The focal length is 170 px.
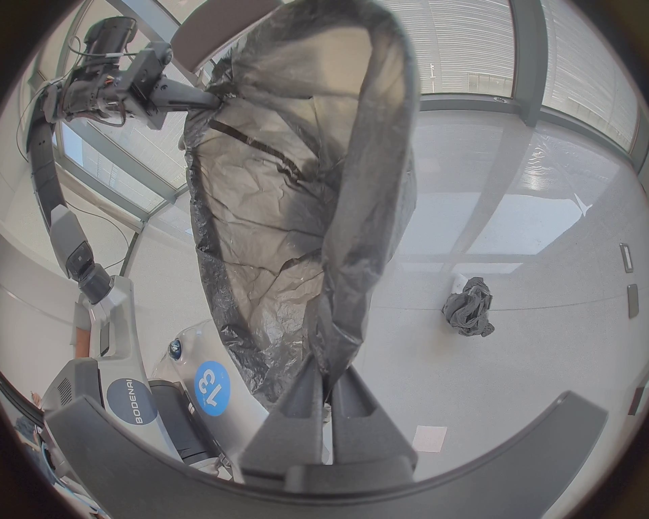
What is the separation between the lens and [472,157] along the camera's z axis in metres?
0.451

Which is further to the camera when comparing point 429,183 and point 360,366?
point 429,183

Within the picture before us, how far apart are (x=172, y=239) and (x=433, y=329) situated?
1.773 m

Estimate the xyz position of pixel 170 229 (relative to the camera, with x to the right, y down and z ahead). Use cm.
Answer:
(-142.9, -28.6, 130.8)

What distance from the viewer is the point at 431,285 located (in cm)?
39.4

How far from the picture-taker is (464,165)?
45.6 cm

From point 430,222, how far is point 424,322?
0.910 ft

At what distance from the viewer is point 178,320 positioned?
2.473 feet

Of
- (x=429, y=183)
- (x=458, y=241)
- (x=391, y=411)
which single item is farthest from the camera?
(x=429, y=183)

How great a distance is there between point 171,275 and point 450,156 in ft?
5.411

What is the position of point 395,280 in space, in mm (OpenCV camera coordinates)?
(189, 53, 437)

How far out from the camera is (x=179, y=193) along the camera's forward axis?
154.1cm

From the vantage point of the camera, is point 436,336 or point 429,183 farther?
point 429,183

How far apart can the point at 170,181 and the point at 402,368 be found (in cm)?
237.5

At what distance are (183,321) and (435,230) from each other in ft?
3.776

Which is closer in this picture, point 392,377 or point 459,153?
point 392,377

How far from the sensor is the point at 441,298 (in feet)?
1.220

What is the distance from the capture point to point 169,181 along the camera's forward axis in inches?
55.33

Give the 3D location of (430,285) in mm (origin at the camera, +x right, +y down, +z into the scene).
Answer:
(269, 63, 394)

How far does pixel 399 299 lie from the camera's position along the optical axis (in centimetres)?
41.5

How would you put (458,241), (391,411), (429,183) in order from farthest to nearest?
(429,183)
(458,241)
(391,411)

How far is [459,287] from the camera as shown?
360mm

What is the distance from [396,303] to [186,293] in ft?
3.326
